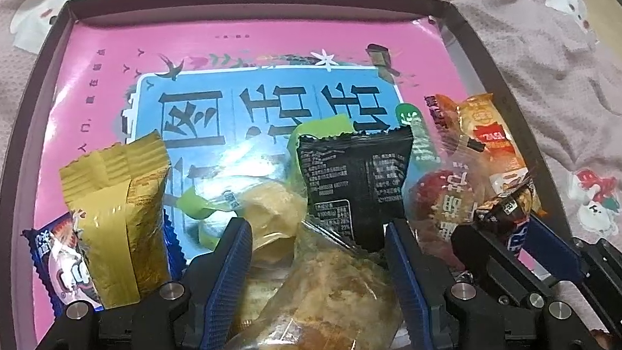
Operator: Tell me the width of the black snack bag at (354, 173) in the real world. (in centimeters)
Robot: About 3.9 cm
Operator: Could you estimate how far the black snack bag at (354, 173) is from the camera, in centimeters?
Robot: About 13.7 cm
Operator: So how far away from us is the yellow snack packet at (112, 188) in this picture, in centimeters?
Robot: About 7.4 cm
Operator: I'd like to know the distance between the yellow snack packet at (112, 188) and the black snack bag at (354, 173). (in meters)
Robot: About 0.093 m
